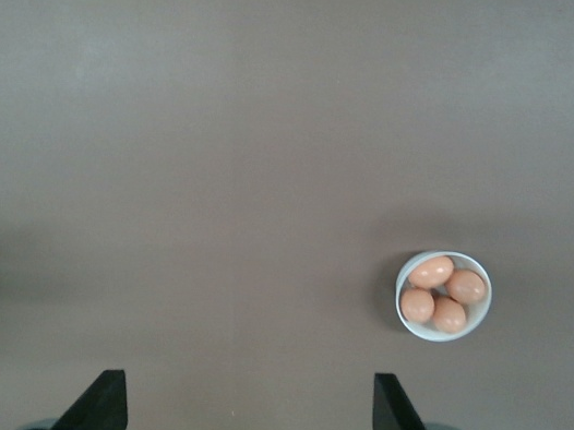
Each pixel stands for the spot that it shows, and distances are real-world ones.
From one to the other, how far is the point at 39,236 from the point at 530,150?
641 millimetres

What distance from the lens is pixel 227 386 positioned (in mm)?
601

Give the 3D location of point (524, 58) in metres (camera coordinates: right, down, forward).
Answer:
(0.282, -0.186, 0.508)

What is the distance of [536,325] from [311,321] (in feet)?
1.030

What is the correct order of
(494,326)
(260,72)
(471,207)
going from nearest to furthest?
(260,72) → (471,207) → (494,326)

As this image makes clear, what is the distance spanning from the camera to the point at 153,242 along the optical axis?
552 millimetres

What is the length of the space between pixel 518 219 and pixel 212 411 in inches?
19.85

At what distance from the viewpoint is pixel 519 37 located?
1.649ft

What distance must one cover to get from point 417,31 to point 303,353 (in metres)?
0.439

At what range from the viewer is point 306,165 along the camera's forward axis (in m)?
0.532

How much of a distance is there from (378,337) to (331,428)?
162 mm

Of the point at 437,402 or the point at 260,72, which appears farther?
the point at 437,402

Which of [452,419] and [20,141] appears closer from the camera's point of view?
[20,141]

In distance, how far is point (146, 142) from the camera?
1.718 ft

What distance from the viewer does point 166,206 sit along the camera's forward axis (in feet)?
1.778

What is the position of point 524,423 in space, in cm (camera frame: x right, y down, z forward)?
(35.3, 31.1, 61.9)

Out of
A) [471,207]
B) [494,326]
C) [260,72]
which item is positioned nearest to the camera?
[260,72]

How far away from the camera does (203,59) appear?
1.651 feet

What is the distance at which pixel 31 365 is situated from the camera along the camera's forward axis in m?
0.589

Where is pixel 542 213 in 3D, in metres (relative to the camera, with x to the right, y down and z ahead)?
(0.332, -0.002, 0.549)

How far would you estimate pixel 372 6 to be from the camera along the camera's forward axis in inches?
19.41

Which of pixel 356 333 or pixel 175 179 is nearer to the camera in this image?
pixel 175 179

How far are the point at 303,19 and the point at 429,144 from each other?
21.3 cm
